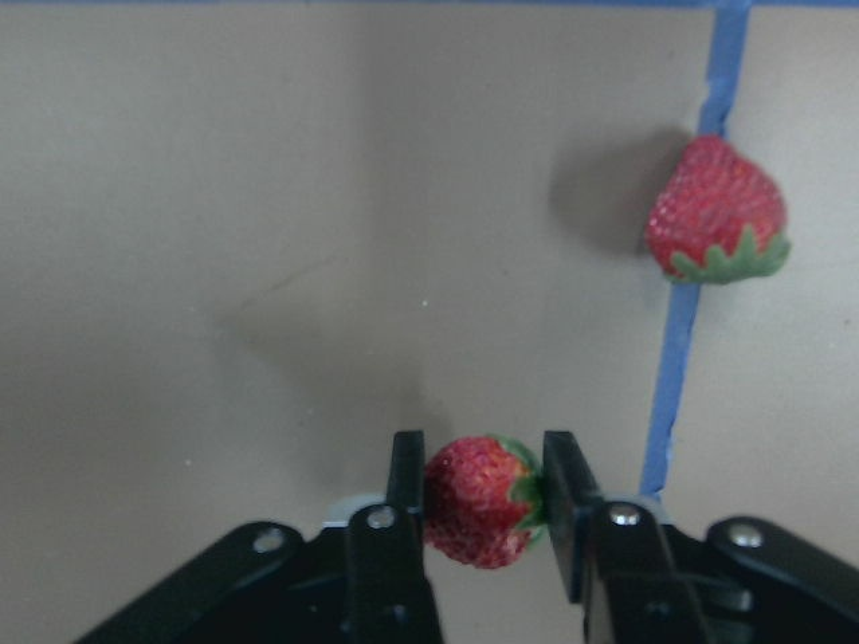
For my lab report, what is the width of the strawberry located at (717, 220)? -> 3.2 cm
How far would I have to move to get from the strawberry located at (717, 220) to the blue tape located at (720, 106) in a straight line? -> 3.7 cm
